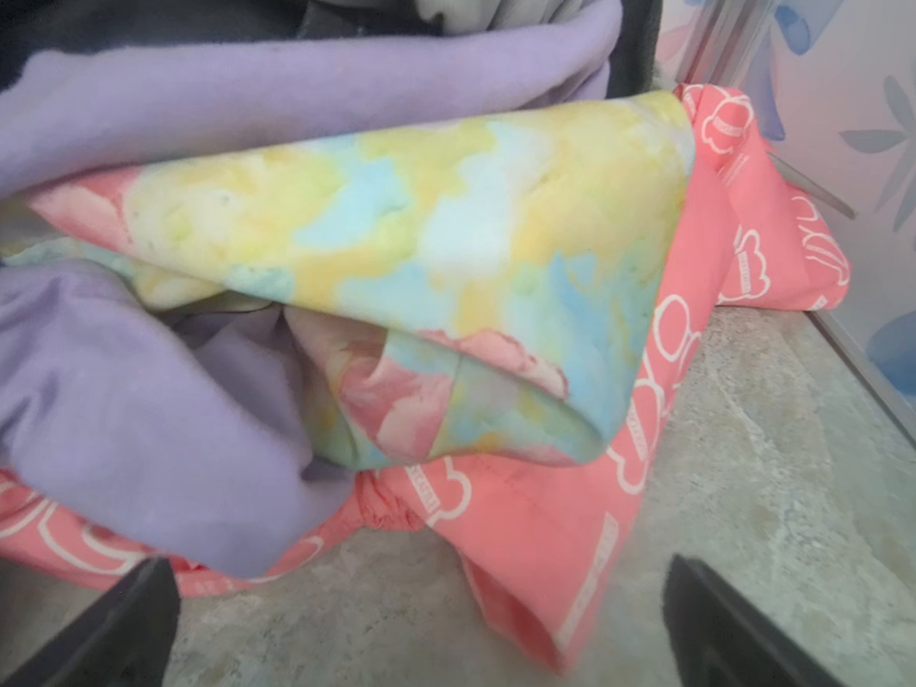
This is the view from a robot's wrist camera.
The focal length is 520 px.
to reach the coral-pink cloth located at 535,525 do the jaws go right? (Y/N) Y.
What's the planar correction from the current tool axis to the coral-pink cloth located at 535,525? Move 3.4 cm to the right and 3.5 cm down.
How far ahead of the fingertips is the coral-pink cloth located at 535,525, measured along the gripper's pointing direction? Close to 4.2 cm.
